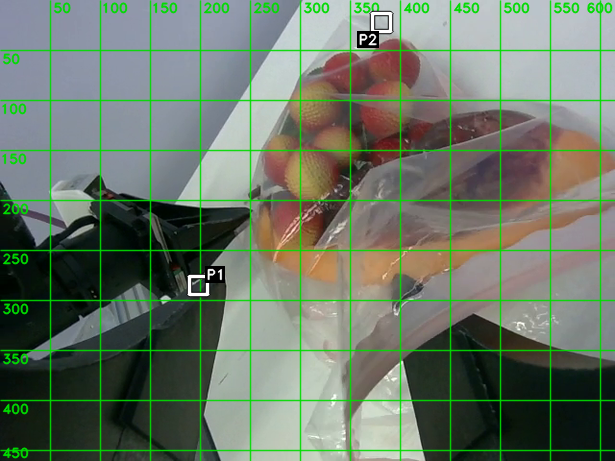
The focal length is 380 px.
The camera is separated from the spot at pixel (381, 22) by 37.0 cm.
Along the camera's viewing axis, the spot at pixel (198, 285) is 13.1 cm out.
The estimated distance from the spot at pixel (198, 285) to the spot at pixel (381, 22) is 34.9 cm.
